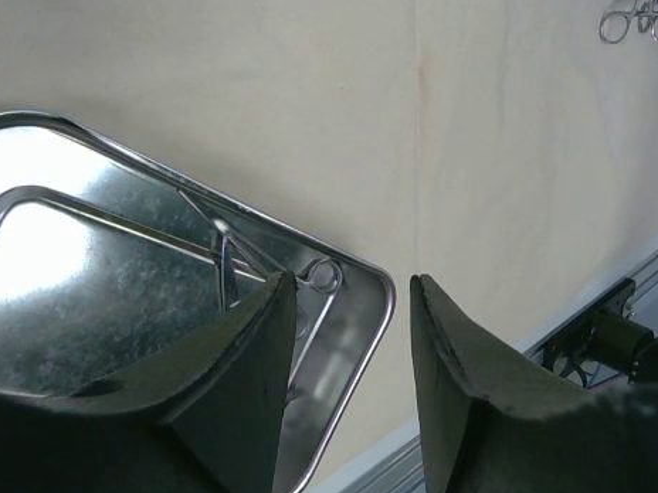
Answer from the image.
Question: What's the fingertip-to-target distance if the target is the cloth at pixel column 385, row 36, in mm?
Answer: 218 mm

